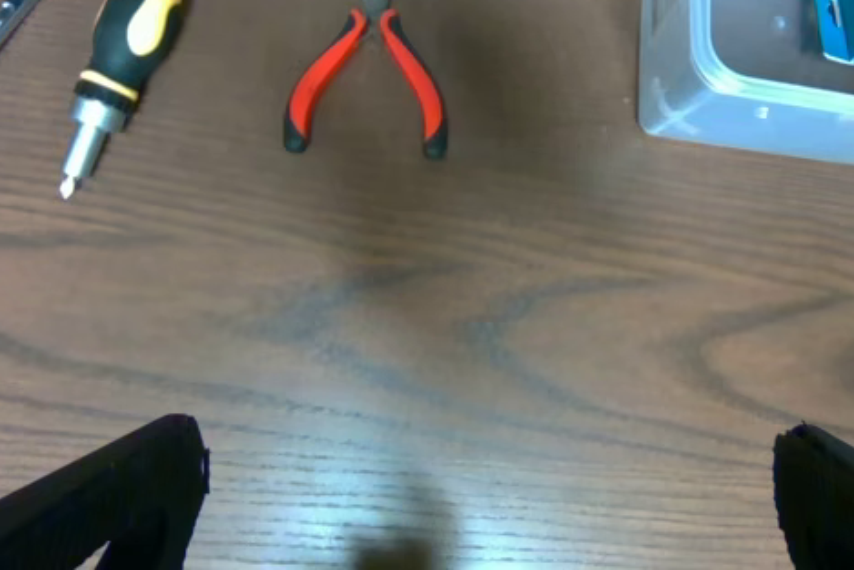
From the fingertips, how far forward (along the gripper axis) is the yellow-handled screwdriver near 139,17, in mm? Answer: 220
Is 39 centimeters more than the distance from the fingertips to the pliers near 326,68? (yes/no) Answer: Yes
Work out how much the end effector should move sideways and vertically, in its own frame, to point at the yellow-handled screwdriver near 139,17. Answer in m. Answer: left: 0.165 / up: 0.047
